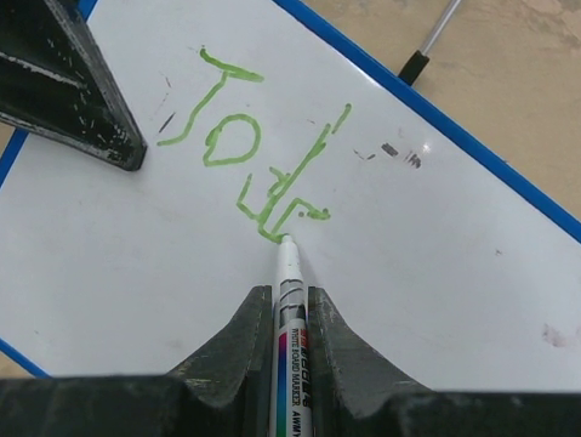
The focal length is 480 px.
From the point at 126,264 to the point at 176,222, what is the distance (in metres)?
0.030

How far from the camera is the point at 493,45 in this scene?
0.438 metres

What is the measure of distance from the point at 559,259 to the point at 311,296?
3.95 inches

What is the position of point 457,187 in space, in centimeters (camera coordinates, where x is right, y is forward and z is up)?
(6.1, 17.4, 1.1)

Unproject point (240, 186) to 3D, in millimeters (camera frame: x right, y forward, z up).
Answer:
(-20, 189, 12)

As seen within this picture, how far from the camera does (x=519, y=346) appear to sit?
18.0cm

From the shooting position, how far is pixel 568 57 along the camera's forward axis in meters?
0.441

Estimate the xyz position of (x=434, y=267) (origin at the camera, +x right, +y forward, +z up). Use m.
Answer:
(0.055, 0.180, -0.019)

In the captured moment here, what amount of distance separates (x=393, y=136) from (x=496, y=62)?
318 mm

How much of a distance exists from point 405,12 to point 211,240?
1.121 feet

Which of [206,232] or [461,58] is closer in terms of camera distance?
[206,232]

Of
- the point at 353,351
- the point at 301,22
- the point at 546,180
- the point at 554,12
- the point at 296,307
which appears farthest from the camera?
the point at 554,12

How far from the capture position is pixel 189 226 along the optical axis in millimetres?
196

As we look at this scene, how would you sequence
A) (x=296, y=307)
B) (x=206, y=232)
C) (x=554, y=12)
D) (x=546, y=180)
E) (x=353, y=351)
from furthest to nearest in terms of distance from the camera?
1. (x=554, y=12)
2. (x=546, y=180)
3. (x=206, y=232)
4. (x=296, y=307)
5. (x=353, y=351)

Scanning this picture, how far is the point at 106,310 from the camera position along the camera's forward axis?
0.208 metres

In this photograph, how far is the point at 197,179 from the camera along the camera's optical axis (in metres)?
0.192

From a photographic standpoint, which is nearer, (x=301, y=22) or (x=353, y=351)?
(x=353, y=351)

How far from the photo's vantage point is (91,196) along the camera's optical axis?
20.1 cm

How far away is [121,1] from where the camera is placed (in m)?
0.184

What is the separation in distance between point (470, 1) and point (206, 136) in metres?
0.369

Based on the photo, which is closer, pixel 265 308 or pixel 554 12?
pixel 265 308

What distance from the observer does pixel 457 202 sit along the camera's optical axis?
174 mm

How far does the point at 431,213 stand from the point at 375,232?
0.071 ft
